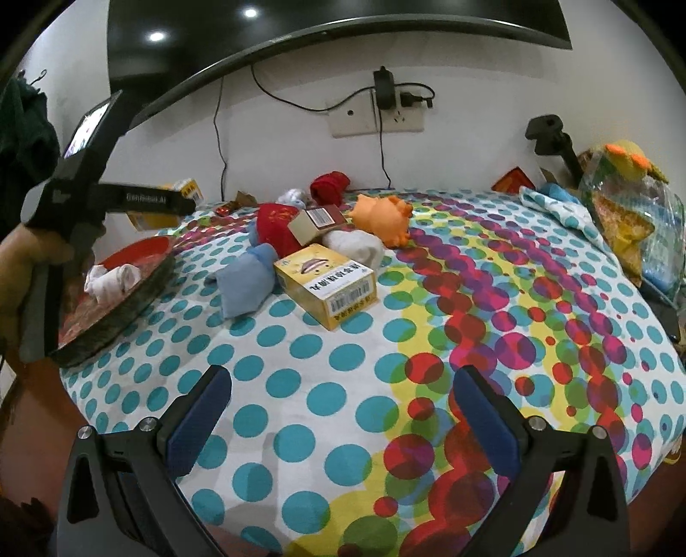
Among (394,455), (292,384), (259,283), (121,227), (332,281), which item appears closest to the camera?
(394,455)

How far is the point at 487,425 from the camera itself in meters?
0.074

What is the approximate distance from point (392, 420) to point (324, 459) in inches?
1.71

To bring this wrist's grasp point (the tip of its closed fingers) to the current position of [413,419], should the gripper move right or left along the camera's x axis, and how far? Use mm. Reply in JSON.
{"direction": "right", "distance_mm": 39}

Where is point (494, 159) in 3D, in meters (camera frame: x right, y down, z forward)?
(0.287, -0.248, 0.390)

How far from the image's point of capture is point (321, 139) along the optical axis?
44.8 centimetres

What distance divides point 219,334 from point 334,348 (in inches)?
4.26

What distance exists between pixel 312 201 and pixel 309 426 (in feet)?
1.341

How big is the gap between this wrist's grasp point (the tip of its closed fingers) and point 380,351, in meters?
0.056

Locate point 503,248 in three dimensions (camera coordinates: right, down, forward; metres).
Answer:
(0.184, -0.049, 0.259)

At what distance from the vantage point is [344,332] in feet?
0.654

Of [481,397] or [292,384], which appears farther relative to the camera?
[292,384]

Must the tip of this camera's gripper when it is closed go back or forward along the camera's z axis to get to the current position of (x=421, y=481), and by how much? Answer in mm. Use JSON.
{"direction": "back", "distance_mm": 27}

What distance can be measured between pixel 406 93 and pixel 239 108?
1.110 ft

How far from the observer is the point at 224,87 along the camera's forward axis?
1.292 feet

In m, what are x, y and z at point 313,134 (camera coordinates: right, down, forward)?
(-0.056, -0.303, 0.444)

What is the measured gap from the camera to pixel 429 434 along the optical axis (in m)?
0.123

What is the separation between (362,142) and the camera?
1.435ft

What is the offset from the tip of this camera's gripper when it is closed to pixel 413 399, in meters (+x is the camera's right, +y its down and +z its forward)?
(0.041, 0.028, 0.014)

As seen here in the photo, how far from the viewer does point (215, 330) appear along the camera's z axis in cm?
22.2

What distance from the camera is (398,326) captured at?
195 mm

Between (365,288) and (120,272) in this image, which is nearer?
(365,288)

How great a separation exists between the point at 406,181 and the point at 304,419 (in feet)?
1.495

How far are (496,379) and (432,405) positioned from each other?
0.152 ft

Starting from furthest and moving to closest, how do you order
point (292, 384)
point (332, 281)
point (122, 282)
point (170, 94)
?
point (170, 94) → point (122, 282) → point (332, 281) → point (292, 384)

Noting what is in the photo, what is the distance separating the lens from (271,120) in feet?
1.431

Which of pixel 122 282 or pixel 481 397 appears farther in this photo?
pixel 122 282
